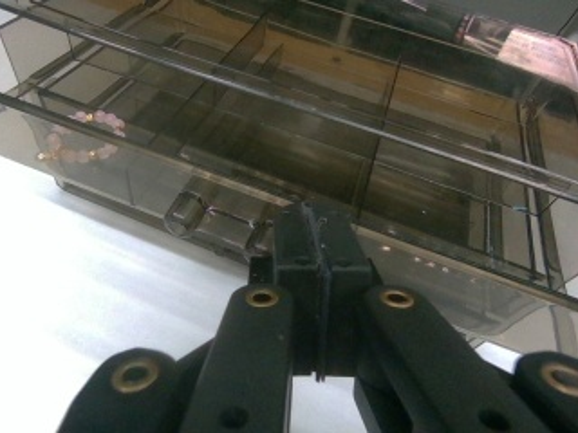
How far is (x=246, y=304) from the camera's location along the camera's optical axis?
7.1 cm

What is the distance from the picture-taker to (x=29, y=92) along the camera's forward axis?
157mm

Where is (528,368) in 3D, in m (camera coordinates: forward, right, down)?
(0.060, 0.035, 0.023)

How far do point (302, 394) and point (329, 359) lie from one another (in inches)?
3.97

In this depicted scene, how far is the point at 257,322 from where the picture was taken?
66 mm

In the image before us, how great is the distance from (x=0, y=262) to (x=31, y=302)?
0.095ft

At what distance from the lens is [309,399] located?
0.171 meters

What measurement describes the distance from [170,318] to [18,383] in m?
0.065

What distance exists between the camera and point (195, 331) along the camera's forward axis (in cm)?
18.0

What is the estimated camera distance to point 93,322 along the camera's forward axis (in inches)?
6.82

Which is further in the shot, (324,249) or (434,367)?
(324,249)

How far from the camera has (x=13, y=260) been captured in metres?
0.184

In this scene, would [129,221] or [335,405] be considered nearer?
[335,405]

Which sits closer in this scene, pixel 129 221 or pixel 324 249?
pixel 324 249

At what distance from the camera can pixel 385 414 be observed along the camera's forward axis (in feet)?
0.228

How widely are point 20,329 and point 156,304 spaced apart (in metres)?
0.058

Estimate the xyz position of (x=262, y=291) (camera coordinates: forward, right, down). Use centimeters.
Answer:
(7.5, -0.5, 1.4)
